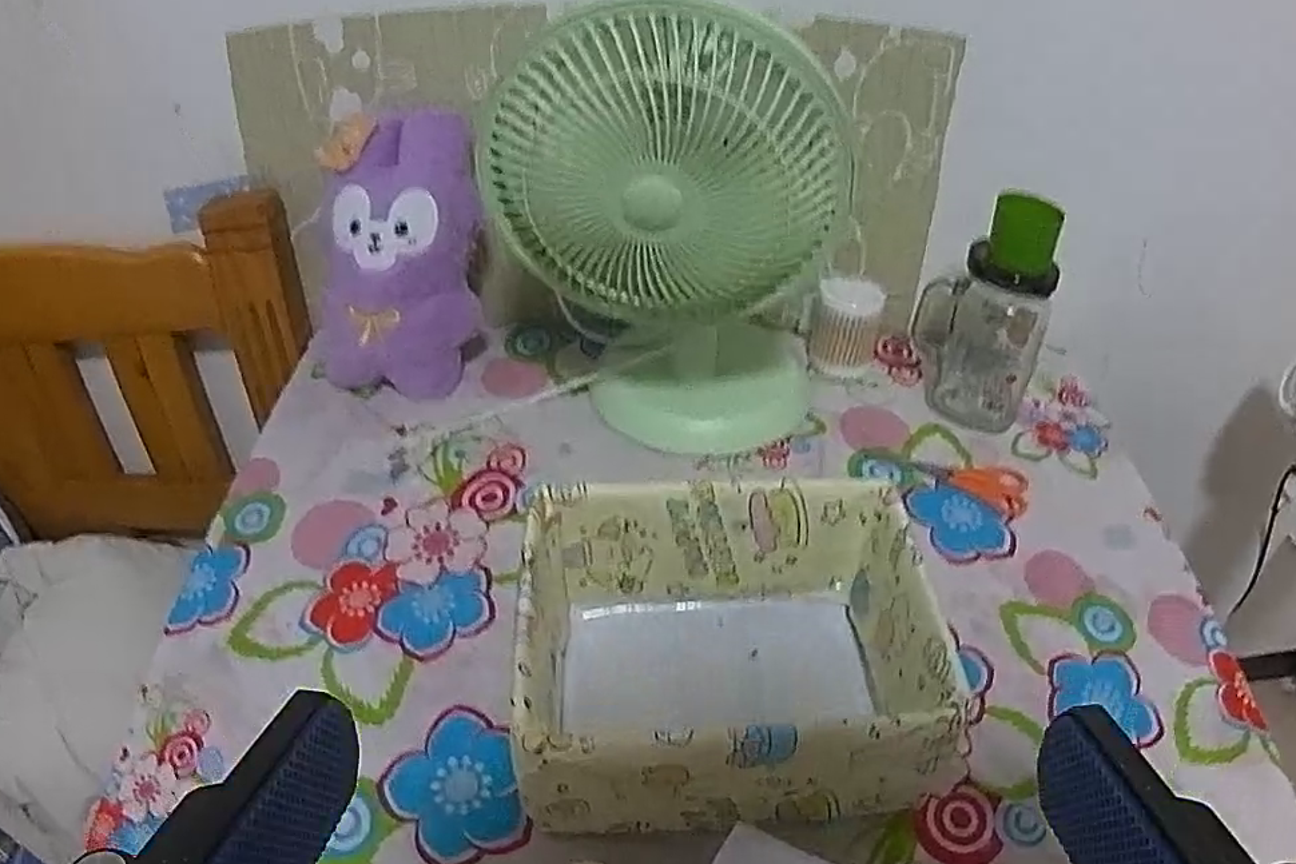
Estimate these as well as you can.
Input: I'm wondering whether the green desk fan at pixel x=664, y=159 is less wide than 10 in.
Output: Yes
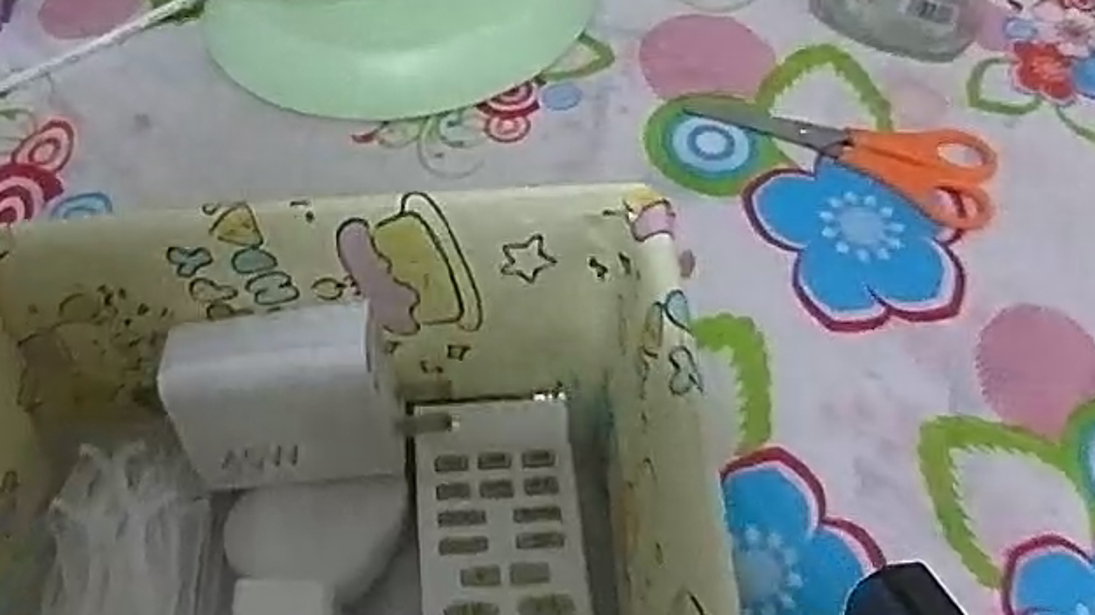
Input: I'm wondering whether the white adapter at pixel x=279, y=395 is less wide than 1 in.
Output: No
